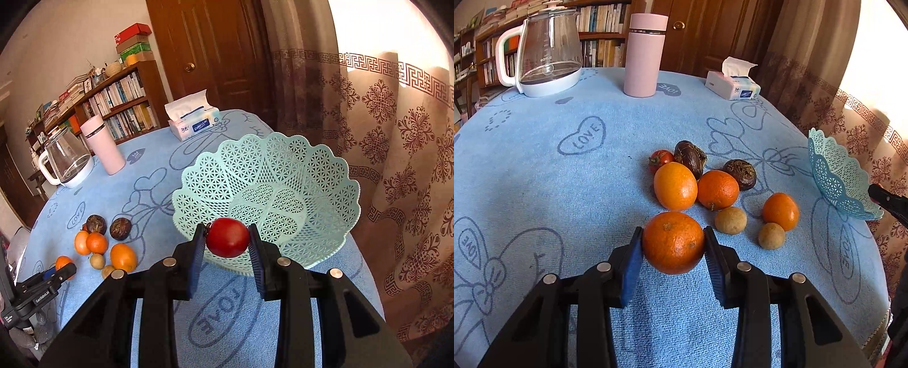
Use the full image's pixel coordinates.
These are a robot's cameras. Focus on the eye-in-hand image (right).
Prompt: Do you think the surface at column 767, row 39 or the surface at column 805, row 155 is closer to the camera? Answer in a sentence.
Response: The surface at column 805, row 155 is the nearer one.

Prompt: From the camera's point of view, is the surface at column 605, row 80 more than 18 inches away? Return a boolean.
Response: false

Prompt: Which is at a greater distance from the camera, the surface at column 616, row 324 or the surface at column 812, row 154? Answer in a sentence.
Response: That would be the surface at column 812, row 154.

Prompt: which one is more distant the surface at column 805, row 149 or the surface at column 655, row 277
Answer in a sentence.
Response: I'd go with the surface at column 805, row 149.

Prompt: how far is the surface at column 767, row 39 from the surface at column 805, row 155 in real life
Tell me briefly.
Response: roughly 44.0 inches

